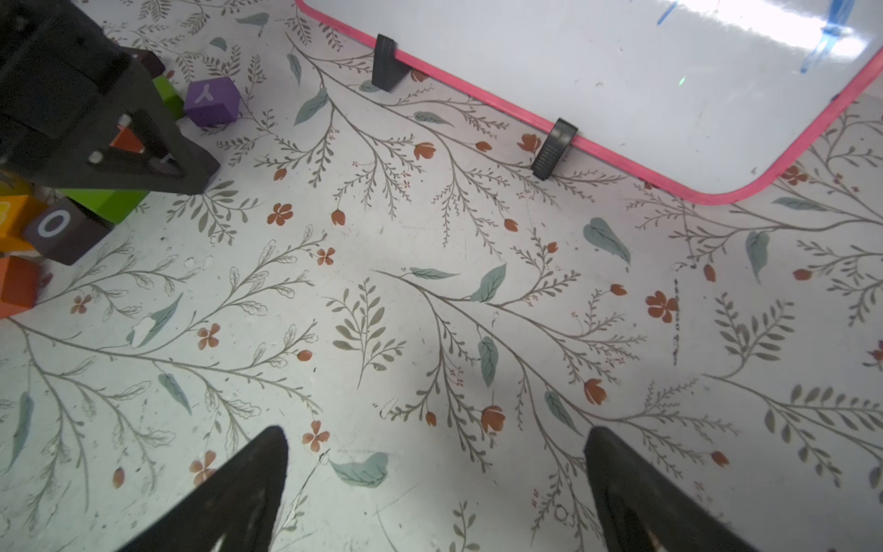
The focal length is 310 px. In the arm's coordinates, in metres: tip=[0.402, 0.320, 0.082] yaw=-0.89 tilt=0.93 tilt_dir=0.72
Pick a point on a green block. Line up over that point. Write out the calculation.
Green block: pixel (111, 204)
Going straight down, the gripper lands at: (445, 444)
Offset right in the image ≈ -0.216 m
Offset up in the image ≈ 0.127 m
Image right, in the arm's axes = (cos(yaw), sin(yaw)) = (cos(-0.89), sin(-0.89)) = (0.629, -0.777)
Image up, in the arm's axes = (-sin(yaw), cos(yaw)) = (0.777, 0.629)
Move = offset right * image right + offset up * image up = -0.216 * (0.629, -0.777) + 0.127 * (0.777, 0.629) = (-0.037, 0.248) m
Goal = tip + move = (0.402, 0.320) + (-0.037, 0.248) = (0.365, 0.568) m
Distance to move = sqrt((-0.037)^2 + 0.248^2) = 0.251 m
Lined up before the move (within 0.02 m)? 0.251 >= 0.02, so no
